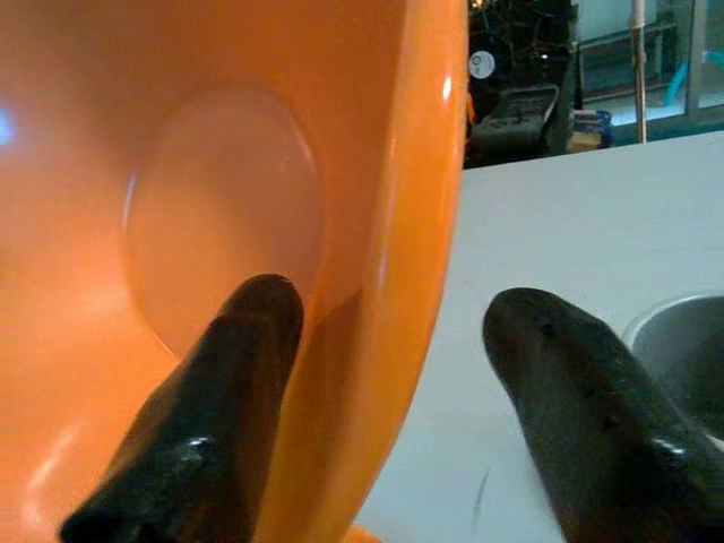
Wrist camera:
### Tell me if the spot at pixel (x=303, y=156) is farther away than the spot at pixel (x=123, y=264).
A: Yes
B: No
B

### what depth is the spot at pixel (x=304, y=145) at
A: 127 mm
B: 40 mm
C: 227 mm
D: 71 mm
A

### Please compare the spot at pixel (x=157, y=141) and the spot at pixel (x=390, y=135) and say which is nearer to the camera.
A: the spot at pixel (x=157, y=141)
B: the spot at pixel (x=390, y=135)
B

### Please determine how far apart the spot at pixel (x=303, y=156) and the spot at pixel (x=390, y=135) are.
A: 31 mm
B: 65 mm
B

### From this vantage point, how far off is the spot at pixel (x=100, y=178)?
A: 71 mm
B: 149 mm
B

### depth from camera for the spot at pixel (x=227, y=199)
A: 41 mm
B: 132 mm
C: 73 mm
D: 23 mm
B

### Using depth, how far is the spot at pixel (x=100, y=178) from the spot at pixel (x=304, y=145)?
A: 73 mm
B: 44 mm
A

